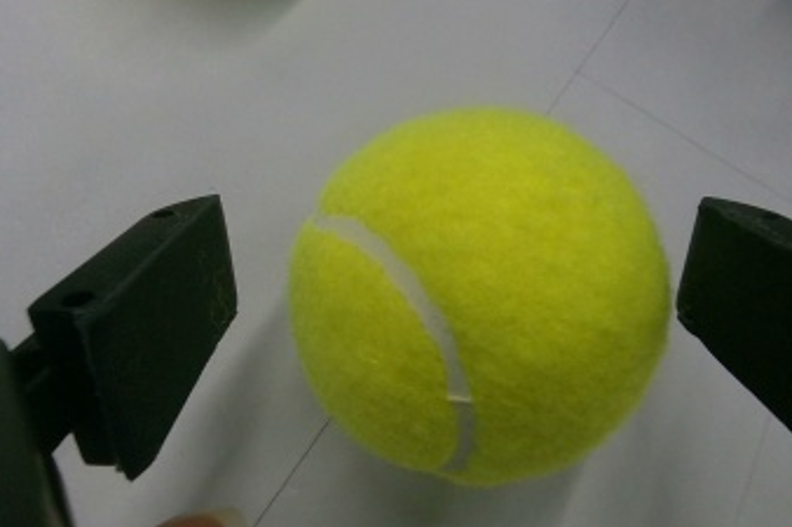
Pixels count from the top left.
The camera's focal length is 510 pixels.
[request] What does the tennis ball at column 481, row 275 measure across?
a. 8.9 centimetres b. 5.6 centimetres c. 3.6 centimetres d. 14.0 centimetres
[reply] b.
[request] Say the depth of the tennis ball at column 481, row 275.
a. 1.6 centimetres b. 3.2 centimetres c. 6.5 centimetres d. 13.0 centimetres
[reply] c.
